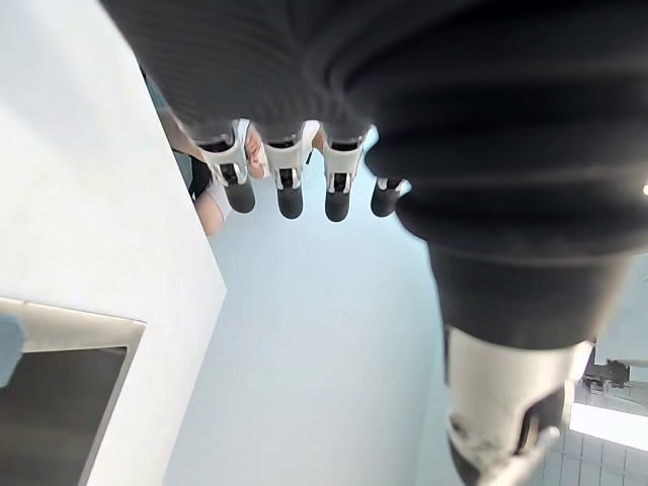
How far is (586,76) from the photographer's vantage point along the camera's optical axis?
43 millimetres

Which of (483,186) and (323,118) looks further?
(323,118)

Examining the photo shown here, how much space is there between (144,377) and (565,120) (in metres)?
0.487

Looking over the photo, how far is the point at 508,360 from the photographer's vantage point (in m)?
0.102

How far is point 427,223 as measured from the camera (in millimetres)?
75

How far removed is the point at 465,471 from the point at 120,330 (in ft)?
0.952

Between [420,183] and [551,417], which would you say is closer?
[420,183]

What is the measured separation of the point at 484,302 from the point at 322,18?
76mm

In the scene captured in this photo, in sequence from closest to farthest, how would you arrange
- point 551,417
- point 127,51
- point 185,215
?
point 551,417, point 127,51, point 185,215

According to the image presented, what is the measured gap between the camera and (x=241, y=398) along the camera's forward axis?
108.3 cm

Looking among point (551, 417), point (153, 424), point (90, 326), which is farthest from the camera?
point (153, 424)

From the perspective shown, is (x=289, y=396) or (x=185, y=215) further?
(x=289, y=396)

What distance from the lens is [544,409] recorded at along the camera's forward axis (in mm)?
120

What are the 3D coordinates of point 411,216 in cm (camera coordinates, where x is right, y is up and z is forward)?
(2.0, 0.9, 8.0)

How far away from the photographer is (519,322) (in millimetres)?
82

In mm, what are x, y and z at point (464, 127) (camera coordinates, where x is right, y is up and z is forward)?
(23, 21, 53)

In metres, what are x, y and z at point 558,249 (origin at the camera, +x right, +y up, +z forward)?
(0.047, 0.000, 0.064)

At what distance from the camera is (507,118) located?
48mm

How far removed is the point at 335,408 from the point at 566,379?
1177mm

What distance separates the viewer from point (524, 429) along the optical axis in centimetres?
12.7

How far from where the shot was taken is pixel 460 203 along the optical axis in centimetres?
6.8

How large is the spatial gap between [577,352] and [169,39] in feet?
0.442

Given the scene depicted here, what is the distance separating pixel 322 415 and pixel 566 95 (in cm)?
125.2
